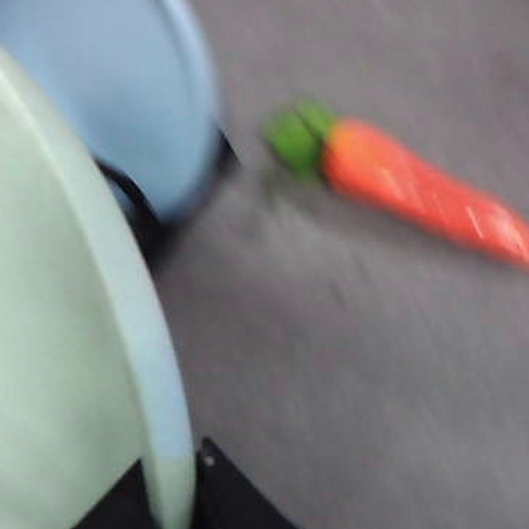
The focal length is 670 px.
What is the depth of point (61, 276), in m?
0.143
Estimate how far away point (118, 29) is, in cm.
41.4
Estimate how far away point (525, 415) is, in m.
0.356
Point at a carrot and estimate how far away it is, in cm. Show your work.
Position in the image: (361, 161)
Edges: (399, 215), (423, 161)
Span in the image = √((423 - 399)² + (215 - 161)²) = 59 px
Real span ≈ 3.4 cm
Depth = focal length × real span / span in the image = 670 × 3.4 / 59 = 38.6 cm
